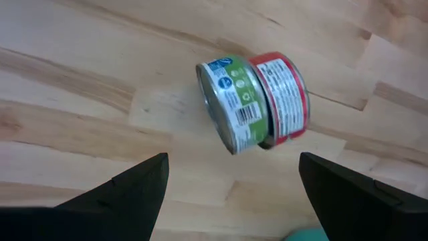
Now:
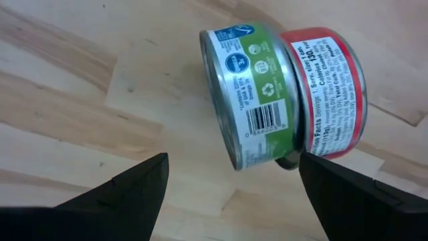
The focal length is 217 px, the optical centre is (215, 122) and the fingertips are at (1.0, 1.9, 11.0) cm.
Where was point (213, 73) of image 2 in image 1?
[210, 91]
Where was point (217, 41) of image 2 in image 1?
[211, 71]
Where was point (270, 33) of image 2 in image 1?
[242, 61]
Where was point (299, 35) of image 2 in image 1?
[261, 59]
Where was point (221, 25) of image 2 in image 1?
[209, 58]
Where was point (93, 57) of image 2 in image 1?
[118, 90]
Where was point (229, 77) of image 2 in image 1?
[221, 92]
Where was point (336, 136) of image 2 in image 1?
[293, 119]
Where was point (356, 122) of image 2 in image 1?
[304, 110]
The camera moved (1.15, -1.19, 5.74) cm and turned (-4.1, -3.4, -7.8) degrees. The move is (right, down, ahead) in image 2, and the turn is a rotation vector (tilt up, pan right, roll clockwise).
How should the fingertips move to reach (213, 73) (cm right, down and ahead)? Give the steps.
Same point in image 1: (210, 91)
Lens distortion: small
Corrected for the turn = (210, 91) rotated by (4.1, 3.4, 7.8) degrees = (228, 75)
Disparity in x = 228 - 213 = 15 px
Pixels from centre = 228 - 215 = 13 px
Depth = (focal length × move right - pixels from centre × move ahead) / disparity = (217 × 1.15 - 13 × 5.74) / 15 = (249.55 - 74.62) / 15 = 174.93 / 15 = 11.7 cm
Right of the camera = (x - centre x) × depth / focal length = (213 - 215) × 11.7 / 217 = -0.1 cm
Down from the camera = (y - centre y) × depth / focal length = (73 - 122) × 11.7 / 217 = -2.6 cm
From the fingertips = (right, down, depth) - fingertips = (-0.1, -2.6, 11.7) - (1.0, 1.9, 11.0) = (-1.1, -4.5, 0.7) cm
If I closed now, would that point be between the fingertips? no
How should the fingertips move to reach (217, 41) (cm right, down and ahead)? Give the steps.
Same point in image 1: (211, 71)
Lens distortion: small
Corrected for the turn = (211, 71) rotated by (4.1, 3.4, 7.8) degrees = (232, 55)
Disparity in x = 232 - 217 = 15 px
Pixels from centre = 232 - 215 = 17 px
Depth = (focal length × move right - pixels from centre × move ahead) / disparity = (217 × 1.15 - 17 × 5.74) / 15 = (249.55 - 97.58) / 15 = 151.97 / 15 = 10.1 cm
Right of the camera = (x - centre x) × depth / focal length = (217 - 215) × 10.1 / 217 = 0.1 cm
Down from the camera = (y - centre y) × depth / focal length = (41 - 122) × 10.1 / 217 = -3.8 cm
From the fingertips = (right, down, depth) - fingertips = (0.1, -3.8, 10.1) - (1.0, 1.9, 11.0) = (-0.9, -5.7, -0.9) cm
If I closed now, would that point be between the fingertips? no
